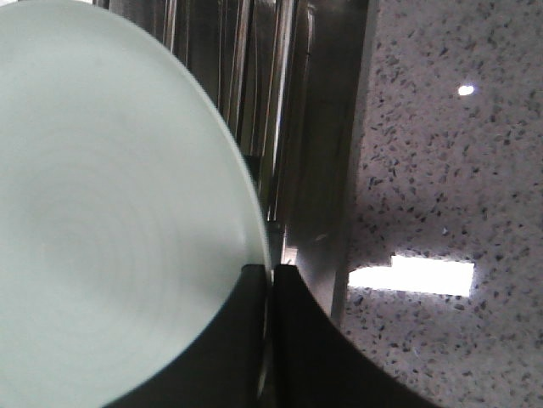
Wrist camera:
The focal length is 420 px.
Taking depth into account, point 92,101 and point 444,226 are 0.135 m apart.
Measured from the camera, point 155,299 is 0.148 m away.
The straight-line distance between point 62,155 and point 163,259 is 0.054 m.
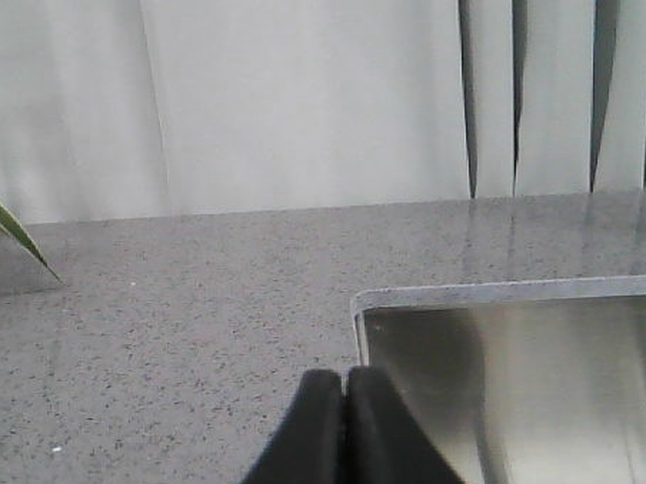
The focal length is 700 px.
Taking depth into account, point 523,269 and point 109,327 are 0.290 m apart.
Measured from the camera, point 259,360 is 0.409 m away.
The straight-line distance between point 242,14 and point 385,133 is 0.168 m.
